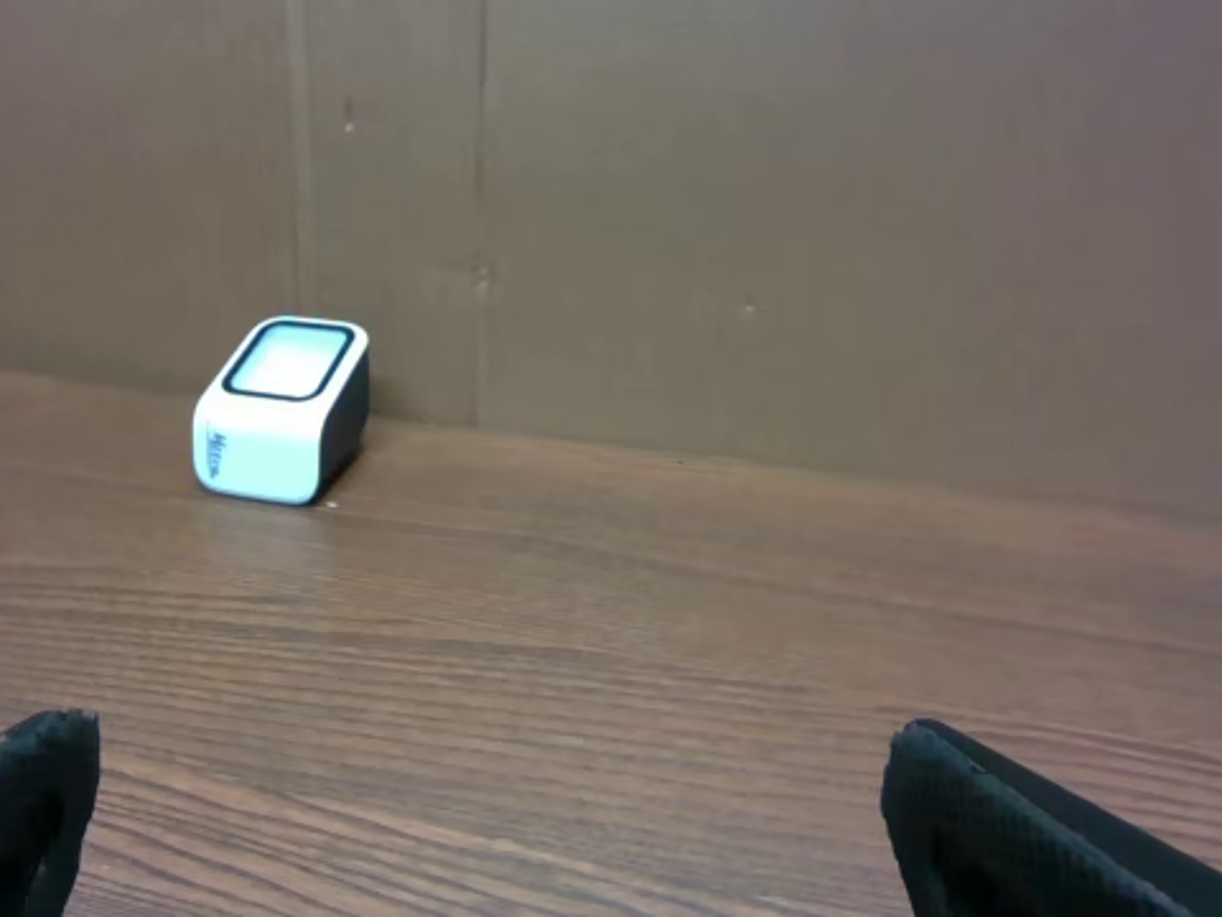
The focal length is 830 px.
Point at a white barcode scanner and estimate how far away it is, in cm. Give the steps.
Pixel: (283, 406)
Edge pixels: (200, 402), (365, 417)
Size in the image = √((365 − 200)² + (417 − 402)²) = 166 px
True size ≈ 11.0 cm
Depth = focal length × true size ÷ size in the image = 830 × 11.0 ÷ 166 = 55.0 cm
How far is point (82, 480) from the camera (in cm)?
55.6
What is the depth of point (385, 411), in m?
0.676
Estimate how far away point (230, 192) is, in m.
0.635
